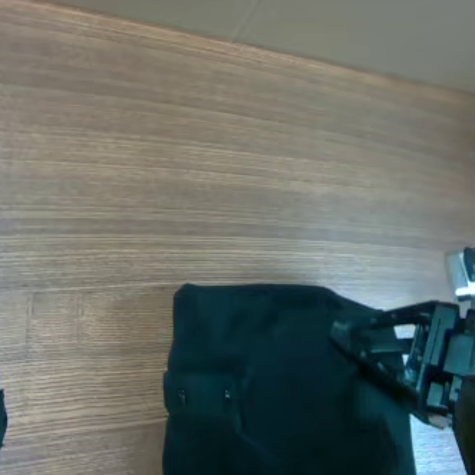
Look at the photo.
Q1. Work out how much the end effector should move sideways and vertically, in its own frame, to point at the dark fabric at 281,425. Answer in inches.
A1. right: 1.6 / down: 9.5

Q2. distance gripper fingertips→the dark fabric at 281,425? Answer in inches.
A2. 12.6

